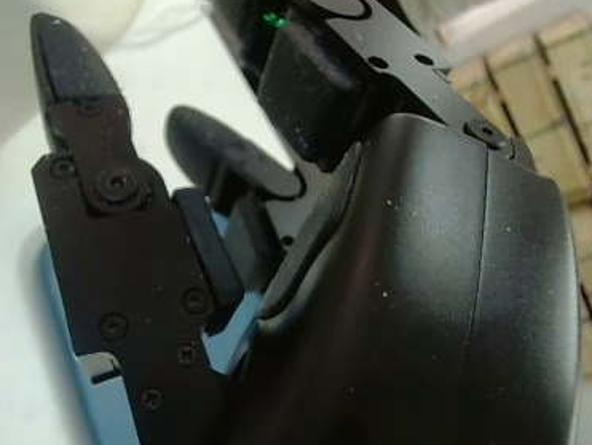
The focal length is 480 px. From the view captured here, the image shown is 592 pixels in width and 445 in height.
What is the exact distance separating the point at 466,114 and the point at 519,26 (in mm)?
3461

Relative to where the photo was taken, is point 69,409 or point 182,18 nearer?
point 69,409

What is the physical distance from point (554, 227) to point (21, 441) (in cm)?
26.4

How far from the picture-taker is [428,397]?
0.06 metres

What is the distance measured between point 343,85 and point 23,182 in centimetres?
26.4

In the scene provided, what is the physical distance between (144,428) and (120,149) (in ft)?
0.16

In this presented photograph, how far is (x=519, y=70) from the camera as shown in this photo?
301.3 cm

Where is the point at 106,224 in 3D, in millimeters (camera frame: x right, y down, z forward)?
(-32, 0, 79)

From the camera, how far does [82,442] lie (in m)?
0.26

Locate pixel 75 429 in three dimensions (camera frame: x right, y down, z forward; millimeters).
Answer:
(-125, 118, 260)

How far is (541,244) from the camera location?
74mm

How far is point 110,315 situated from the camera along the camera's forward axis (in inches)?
2.89

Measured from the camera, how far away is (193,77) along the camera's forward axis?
0.51 m

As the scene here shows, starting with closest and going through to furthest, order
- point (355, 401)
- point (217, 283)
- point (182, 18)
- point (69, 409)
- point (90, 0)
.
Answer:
point (355, 401) < point (217, 283) < point (90, 0) < point (69, 409) < point (182, 18)

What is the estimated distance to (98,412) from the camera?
270 millimetres

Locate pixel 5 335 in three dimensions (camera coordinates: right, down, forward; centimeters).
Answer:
(-15.7, 6.2, 24.4)

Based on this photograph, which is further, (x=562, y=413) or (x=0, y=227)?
(x=0, y=227)

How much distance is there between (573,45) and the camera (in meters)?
2.91

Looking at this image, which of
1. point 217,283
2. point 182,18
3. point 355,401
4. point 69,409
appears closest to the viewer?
point 355,401

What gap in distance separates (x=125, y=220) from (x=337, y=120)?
0.148 feet

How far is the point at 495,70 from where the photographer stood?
306.1 centimetres

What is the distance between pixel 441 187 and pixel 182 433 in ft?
0.17

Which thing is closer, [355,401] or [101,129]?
[355,401]
